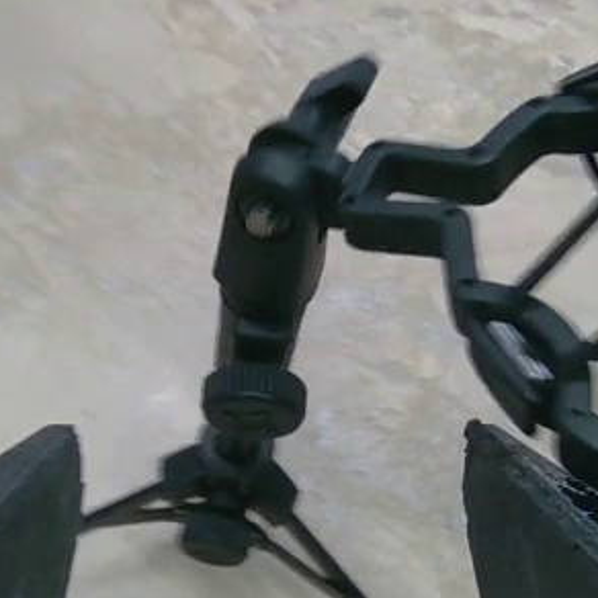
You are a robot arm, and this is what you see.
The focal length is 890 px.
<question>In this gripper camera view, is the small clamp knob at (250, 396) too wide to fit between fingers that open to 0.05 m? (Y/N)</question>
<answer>N</answer>
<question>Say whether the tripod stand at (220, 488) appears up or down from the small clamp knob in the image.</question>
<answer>down</answer>
